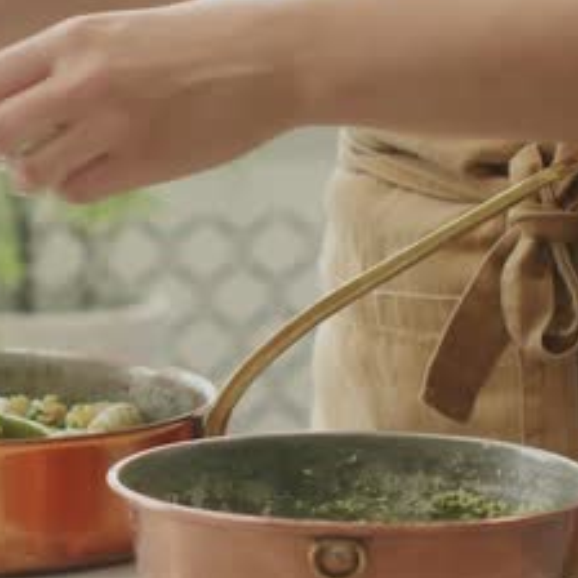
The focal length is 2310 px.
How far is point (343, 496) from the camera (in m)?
1.162
